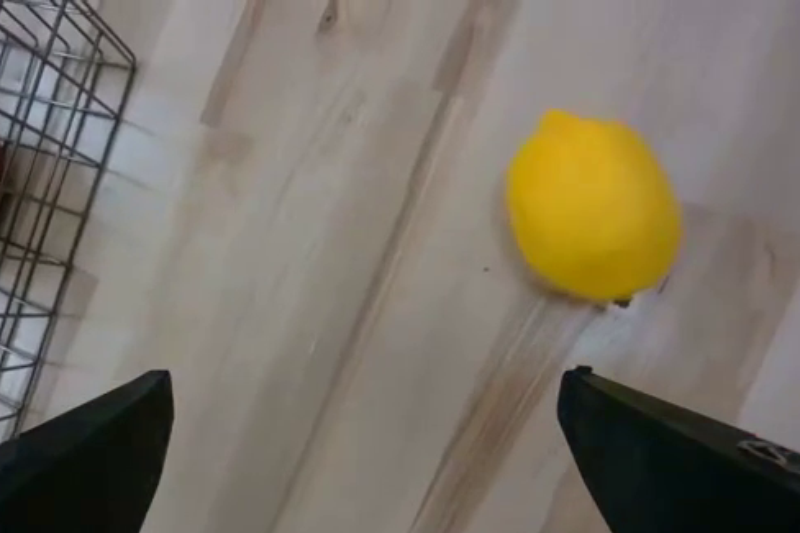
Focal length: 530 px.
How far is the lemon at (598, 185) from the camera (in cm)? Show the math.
Actual size ≈ 5.9 cm
Endpoints: (576, 295), (611, 121)
Apparent size = √((611 − 576)² + (295 − 121)²) = 177 px
Depth = focal length × actual size / apparent size = 530 × 5.9 / 177 = 17.7 cm
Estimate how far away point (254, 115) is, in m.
0.263
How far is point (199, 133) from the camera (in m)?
0.272
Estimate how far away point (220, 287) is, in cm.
26.0
